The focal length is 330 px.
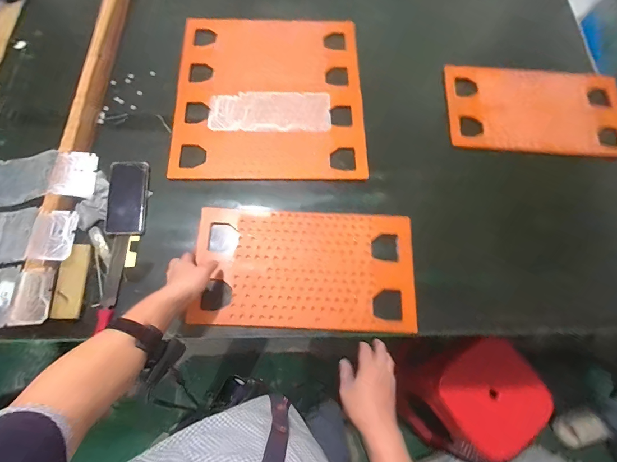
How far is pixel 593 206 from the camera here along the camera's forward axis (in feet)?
2.311

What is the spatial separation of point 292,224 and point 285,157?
161 mm

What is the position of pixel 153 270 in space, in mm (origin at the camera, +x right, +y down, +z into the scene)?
(-308, 78, 646)

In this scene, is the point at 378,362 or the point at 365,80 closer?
the point at 378,362

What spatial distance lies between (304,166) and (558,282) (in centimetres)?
61.4

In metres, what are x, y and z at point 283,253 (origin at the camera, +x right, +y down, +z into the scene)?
(-0.050, 0.045, 0.658)

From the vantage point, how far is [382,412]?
46.6cm

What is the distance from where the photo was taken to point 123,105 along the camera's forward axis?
764mm

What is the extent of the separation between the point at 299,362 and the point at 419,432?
0.417 metres

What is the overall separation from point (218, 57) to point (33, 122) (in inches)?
17.77

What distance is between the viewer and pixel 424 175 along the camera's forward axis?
2.546 ft

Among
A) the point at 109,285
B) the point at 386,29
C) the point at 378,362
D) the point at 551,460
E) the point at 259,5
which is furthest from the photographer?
the point at 386,29

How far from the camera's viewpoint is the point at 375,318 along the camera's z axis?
24.46 inches

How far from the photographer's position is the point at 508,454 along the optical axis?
797mm

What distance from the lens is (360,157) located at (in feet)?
2.431

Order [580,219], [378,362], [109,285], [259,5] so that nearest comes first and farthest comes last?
[378,362], [109,285], [580,219], [259,5]

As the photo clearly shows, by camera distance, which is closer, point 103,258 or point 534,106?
point 103,258

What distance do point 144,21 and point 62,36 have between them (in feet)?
0.685

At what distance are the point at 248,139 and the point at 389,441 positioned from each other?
2.042 ft

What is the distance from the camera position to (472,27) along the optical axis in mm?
1115

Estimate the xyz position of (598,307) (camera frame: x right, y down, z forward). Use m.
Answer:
(0.638, 0.169, 0.723)

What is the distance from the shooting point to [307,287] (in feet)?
2.100

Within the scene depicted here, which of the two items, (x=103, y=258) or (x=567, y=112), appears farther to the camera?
(x=567, y=112)
